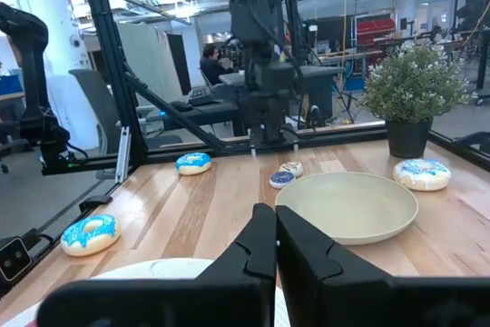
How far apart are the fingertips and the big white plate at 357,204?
382 mm
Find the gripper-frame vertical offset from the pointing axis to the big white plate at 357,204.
down 159 mm
